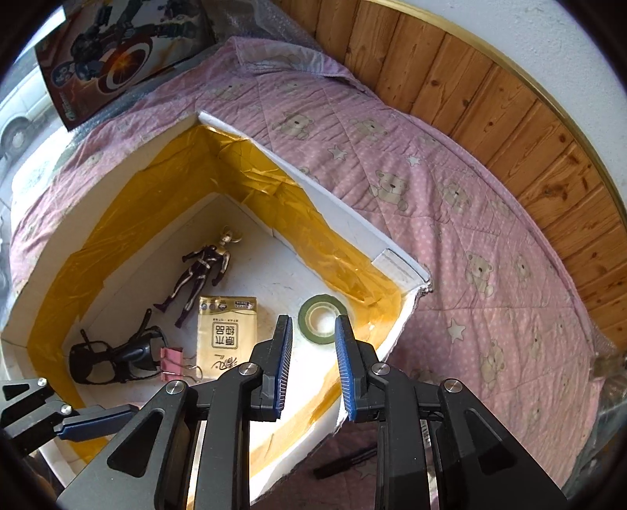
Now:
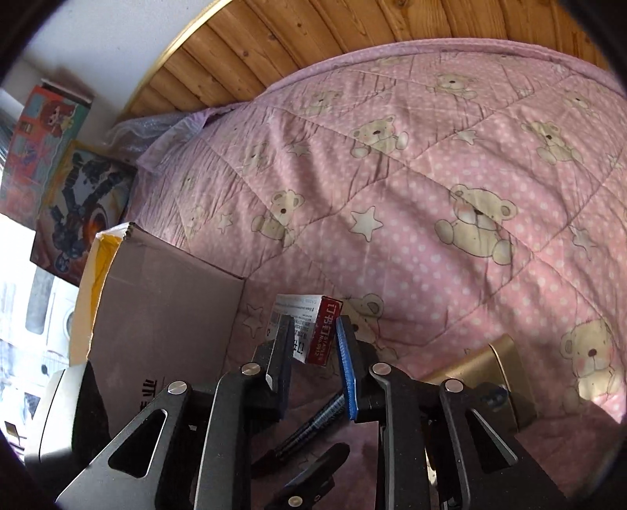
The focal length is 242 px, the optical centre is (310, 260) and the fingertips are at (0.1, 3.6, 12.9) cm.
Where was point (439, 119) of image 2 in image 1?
[507, 290]
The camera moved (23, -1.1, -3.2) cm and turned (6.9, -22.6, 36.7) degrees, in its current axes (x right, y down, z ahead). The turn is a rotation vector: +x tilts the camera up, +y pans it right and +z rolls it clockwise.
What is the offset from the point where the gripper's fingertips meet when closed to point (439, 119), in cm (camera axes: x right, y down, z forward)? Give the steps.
Same point in image 1: (507, 290)
Lens distortion: too large to triangulate
Depth ≈ 17.8 cm
Right of the camera ≈ 12.3 cm
Down from the camera ≈ -13.5 cm
Offset = (right, down, depth) - fingertips = (12.3, -13.5, 17.8) - (0.1, 3.6, 12.9) = (12.2, -17.1, 4.9) cm
Between the fingers? no
